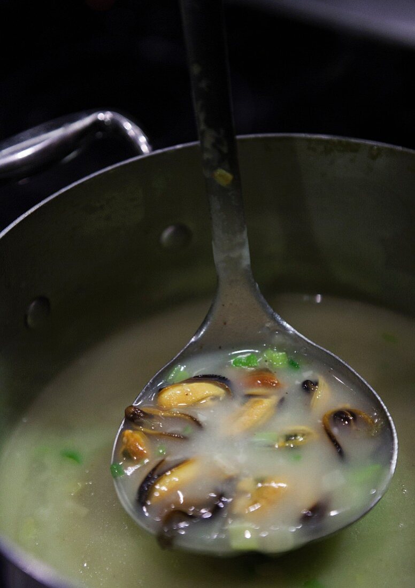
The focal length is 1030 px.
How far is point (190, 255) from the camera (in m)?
0.432
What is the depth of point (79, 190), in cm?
38.9
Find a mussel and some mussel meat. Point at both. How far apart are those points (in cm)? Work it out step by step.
Mussel: at (182, 495), depth ≈ 32.8 cm
Mussel meat: at (193, 392), depth ≈ 35.6 cm
Difference across the image ≈ 3.0 cm
Depth difference = 35.6 - 32.8 = 2.8 cm
Distance = √(difference across the image² + depth difference²) = √(3.0² + 2.8²) = 4.1 cm
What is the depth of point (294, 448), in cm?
34.0
